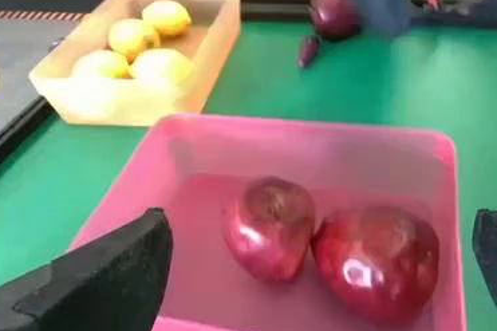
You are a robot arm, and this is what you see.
To centre the red fruit at [377, 247] by trimming the frame, which side should I trim, left or right?
Options: right | left

left

In a horizontally flipped, selfie-style version of this photo, is the red fruit at [377, 247] on the left or right?
Options: left | right

left

